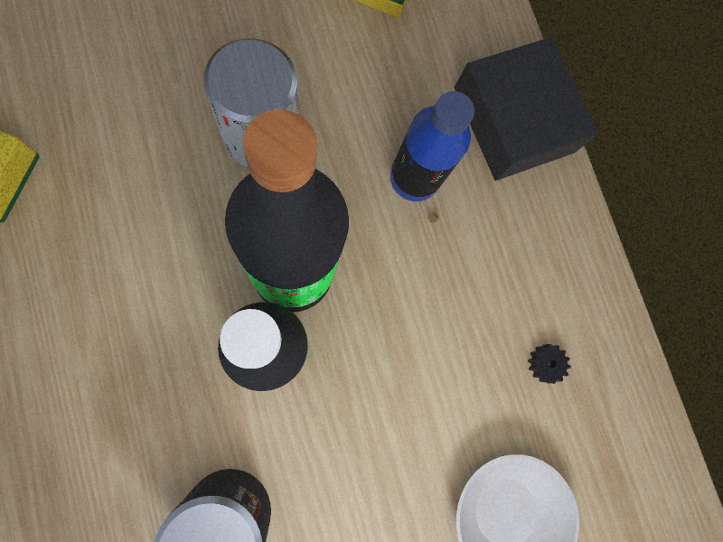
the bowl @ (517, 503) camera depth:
0.49 m
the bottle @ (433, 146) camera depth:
0.43 m
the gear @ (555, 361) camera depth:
0.51 m
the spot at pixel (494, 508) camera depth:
0.49 m
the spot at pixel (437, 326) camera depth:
0.52 m
